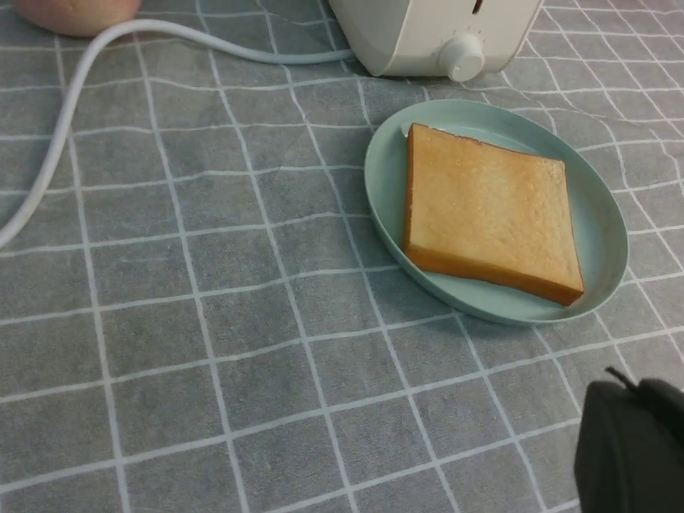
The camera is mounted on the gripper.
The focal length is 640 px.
| the plate at (601, 221) distance from lens | 43 centimetres |
| the plate at (601, 221) ↔ pixel (306, 40) distance | 25 centimetres |
| viewer distance to pixel (154, 291) | 32 centimetres |
| dist pixel (615, 477) to pixel (154, 291) | 27 centimetres |
| estimated depth of pixel (615, 477) | 9 centimetres |
| pixel (345, 340) observed depth | 34 centimetres |
| range offset pixel (306, 40) behind pixel (236, 161) | 8 centimetres |
